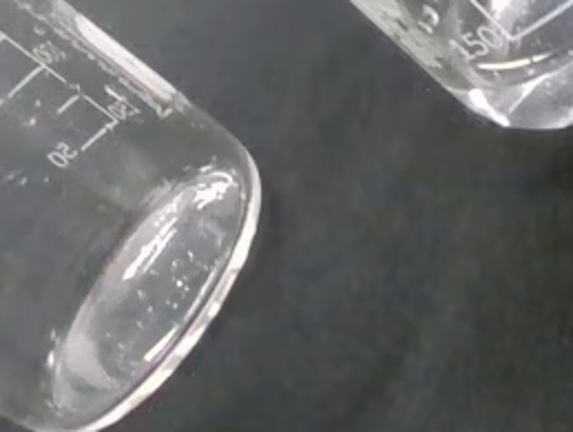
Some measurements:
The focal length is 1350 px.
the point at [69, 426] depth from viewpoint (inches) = 9.1
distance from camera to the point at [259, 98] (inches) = 10.5
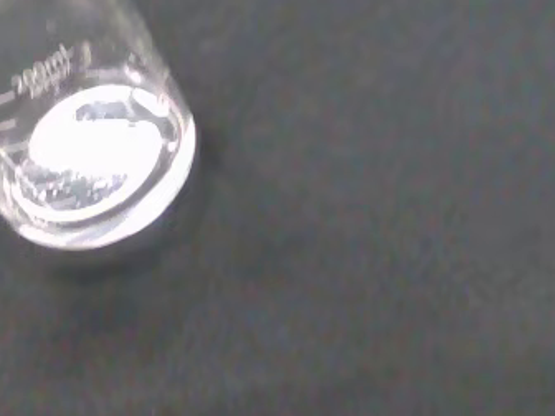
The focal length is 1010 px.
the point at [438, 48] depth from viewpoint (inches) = 11.6
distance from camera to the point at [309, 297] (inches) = 10.2
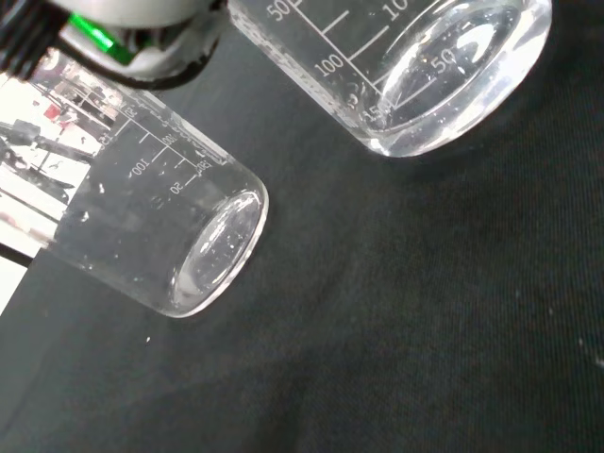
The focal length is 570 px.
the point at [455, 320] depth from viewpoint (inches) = 4.5
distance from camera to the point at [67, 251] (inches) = 7.3
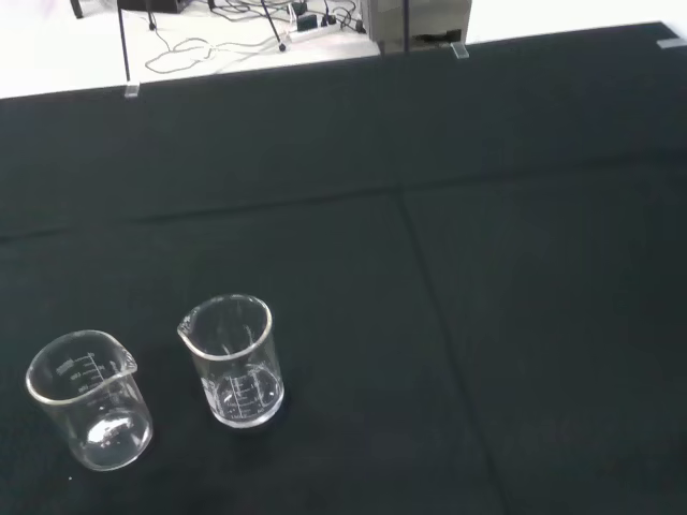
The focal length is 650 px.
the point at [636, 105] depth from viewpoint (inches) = 34.4
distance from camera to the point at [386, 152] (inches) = 32.5
